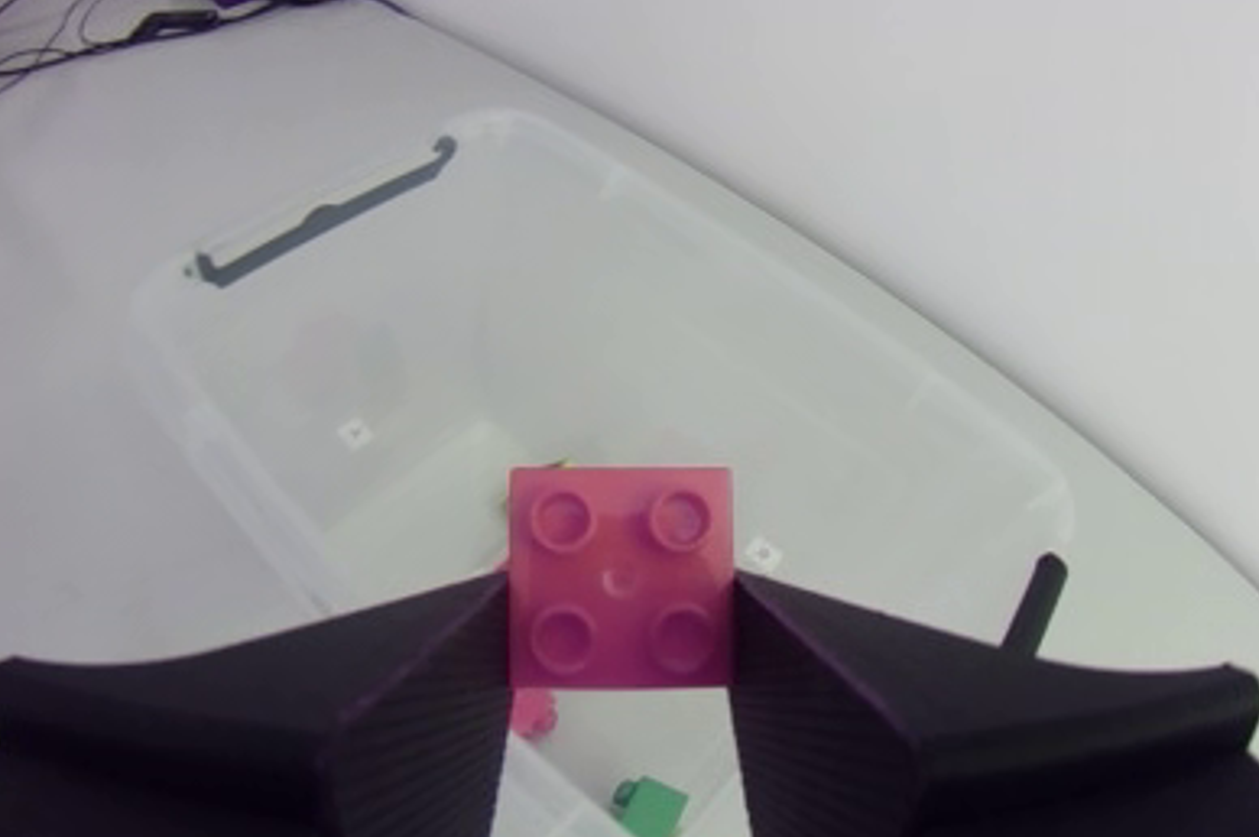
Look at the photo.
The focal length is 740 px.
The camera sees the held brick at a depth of 9.7 cm.
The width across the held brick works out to 2.9 cm.
